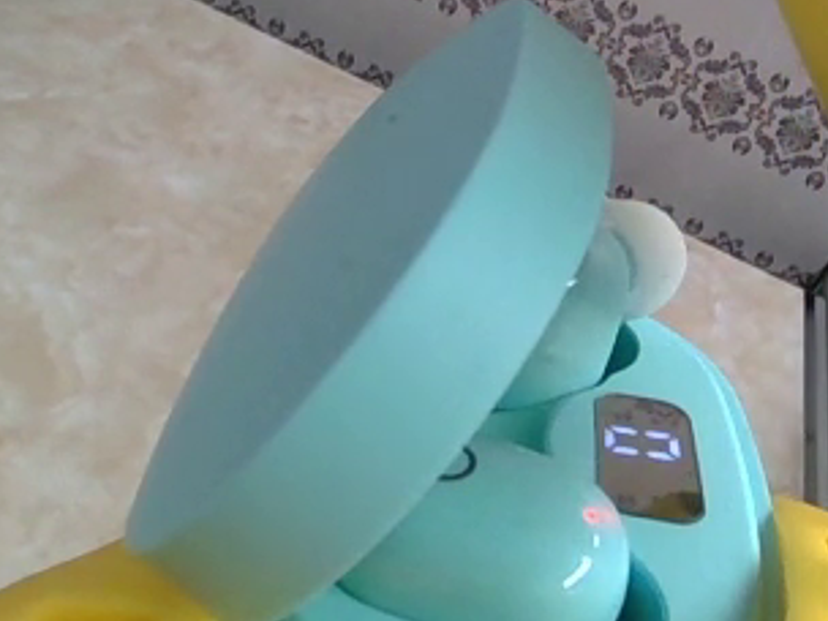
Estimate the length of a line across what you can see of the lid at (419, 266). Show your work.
Actual size ≈ 4.6 cm
Opposite edges: (190, 588), (578, 44)
Size in pixels = √((578 − 190)² + (588 − 44)²) = 668 px
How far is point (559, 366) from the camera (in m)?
0.093
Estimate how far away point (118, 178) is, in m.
0.575
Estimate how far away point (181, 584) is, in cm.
6.9
